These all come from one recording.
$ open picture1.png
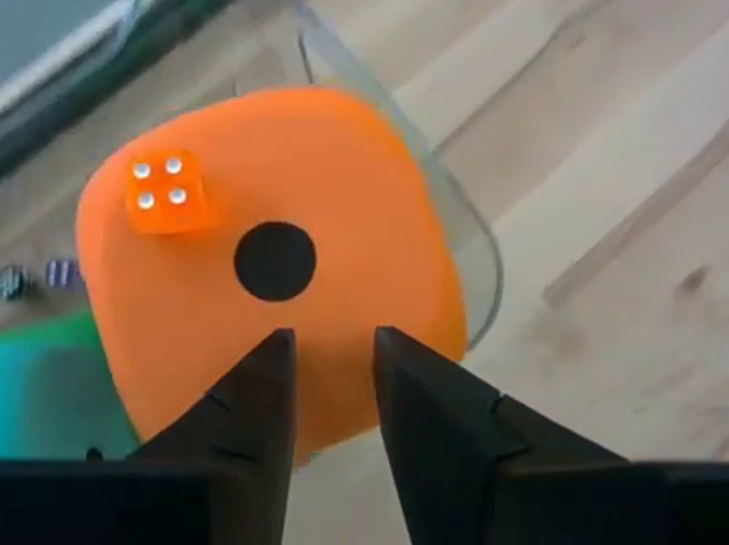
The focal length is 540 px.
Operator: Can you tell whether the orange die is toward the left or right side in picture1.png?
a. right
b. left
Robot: b
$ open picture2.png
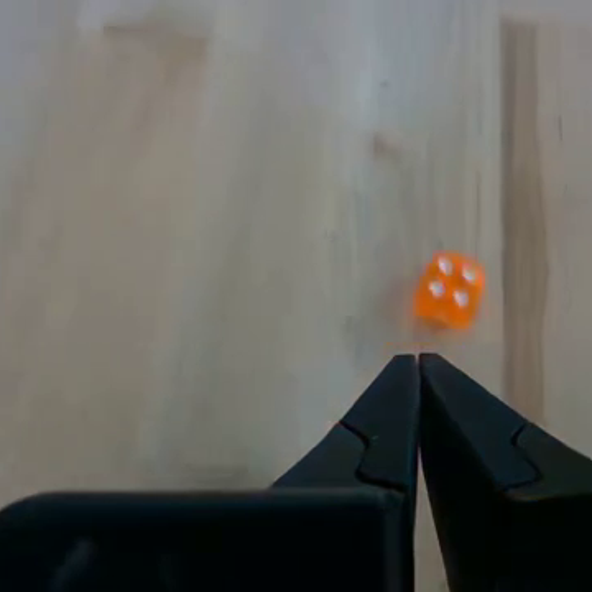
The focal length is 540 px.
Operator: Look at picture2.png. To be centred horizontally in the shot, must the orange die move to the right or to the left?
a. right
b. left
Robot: b
